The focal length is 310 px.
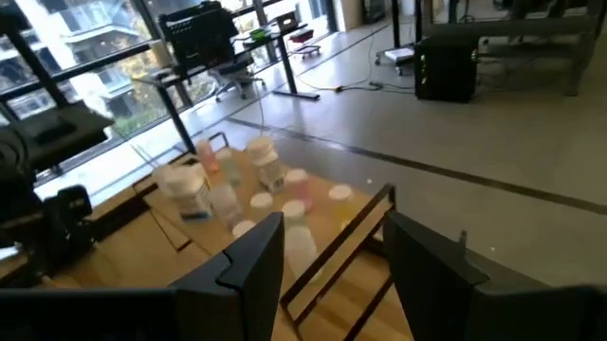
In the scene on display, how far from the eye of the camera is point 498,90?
8.830ft

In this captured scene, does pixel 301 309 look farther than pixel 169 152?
No

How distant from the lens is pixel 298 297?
0.330 m

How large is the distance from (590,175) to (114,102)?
431.8cm

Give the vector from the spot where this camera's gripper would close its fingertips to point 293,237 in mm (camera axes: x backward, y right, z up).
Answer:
(-217, -28, -52)

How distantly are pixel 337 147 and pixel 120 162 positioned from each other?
7.490ft

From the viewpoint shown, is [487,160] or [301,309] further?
[487,160]

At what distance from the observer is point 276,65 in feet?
15.687

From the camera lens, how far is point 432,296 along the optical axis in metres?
0.072

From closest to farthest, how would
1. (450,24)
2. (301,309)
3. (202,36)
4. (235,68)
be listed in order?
(301,309) < (202,36) < (450,24) < (235,68)

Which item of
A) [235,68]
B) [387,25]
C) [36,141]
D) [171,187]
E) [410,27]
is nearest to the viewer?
[171,187]

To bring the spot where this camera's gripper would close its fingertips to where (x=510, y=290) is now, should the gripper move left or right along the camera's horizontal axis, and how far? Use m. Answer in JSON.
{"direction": "right", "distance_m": 0.023}

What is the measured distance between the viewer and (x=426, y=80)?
9.033ft

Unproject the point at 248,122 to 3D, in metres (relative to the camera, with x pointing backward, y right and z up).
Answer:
(-3.307, -0.667, 0.522)

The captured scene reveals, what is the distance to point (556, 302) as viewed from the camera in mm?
41

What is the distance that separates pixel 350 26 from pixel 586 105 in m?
4.102

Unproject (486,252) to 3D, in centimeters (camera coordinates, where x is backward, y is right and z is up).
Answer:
(-144.0, 82.8, -38.3)

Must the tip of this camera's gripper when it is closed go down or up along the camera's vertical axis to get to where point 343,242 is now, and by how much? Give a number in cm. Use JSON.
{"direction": "down", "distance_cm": 6.1}

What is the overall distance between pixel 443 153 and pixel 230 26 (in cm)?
199.3

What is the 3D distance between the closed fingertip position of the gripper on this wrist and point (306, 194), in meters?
0.314

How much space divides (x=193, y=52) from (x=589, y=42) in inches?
116.77

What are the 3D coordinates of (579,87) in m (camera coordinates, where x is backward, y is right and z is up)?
(-2.447, 2.166, 0.672)

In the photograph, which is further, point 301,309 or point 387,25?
point 387,25

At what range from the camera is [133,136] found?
12.050 ft

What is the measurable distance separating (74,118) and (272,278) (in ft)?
4.518

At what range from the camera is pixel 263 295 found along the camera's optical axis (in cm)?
7.4

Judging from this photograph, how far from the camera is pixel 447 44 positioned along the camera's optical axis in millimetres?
2471
